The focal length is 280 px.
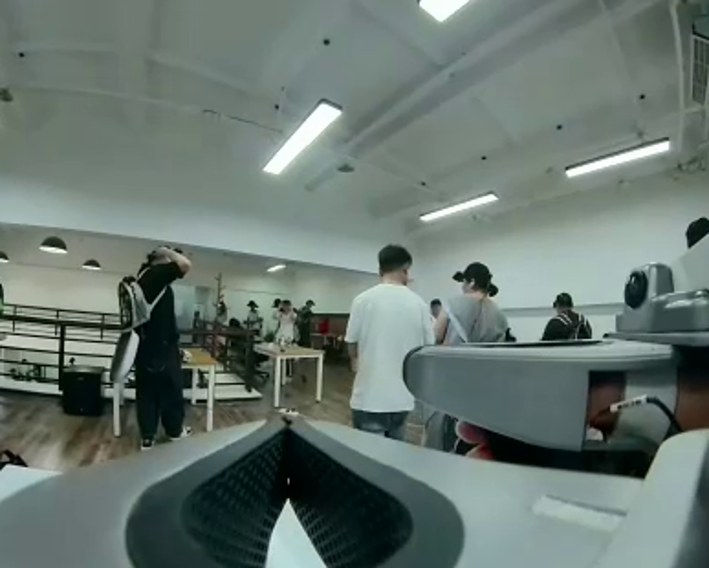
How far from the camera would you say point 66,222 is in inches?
86.33

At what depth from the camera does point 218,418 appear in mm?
2714

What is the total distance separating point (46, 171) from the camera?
1.982 m

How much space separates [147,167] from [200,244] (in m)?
1.333

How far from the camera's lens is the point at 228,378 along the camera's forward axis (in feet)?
13.313

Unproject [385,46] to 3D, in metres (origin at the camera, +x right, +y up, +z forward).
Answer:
(0.390, 2.132, 2.110)

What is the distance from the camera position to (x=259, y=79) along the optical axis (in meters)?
2.369

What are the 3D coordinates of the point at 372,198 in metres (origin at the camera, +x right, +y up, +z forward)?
(0.354, 1.510, 4.887)

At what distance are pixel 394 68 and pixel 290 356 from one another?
3587 mm

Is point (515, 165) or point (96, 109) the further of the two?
point (515, 165)

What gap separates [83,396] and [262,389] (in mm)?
2665

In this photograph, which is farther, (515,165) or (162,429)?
(515,165)

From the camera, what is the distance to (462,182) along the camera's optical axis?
4229mm

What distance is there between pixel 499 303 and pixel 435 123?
10.502ft

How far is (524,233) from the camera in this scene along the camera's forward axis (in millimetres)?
4598

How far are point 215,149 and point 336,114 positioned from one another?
91.87 inches

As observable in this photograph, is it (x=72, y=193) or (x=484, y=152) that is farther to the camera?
(x=484, y=152)

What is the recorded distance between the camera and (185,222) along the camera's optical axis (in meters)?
3.241

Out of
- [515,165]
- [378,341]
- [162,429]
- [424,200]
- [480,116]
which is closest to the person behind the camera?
[378,341]

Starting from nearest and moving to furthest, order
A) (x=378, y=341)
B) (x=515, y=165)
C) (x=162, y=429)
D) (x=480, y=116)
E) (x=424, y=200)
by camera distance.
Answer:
(x=378, y=341)
(x=162, y=429)
(x=480, y=116)
(x=515, y=165)
(x=424, y=200)

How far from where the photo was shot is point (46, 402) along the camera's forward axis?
1724 millimetres

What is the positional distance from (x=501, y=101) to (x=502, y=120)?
29.8 centimetres

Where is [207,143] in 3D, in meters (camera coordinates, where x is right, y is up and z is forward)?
(-1.933, 1.976, 3.204)
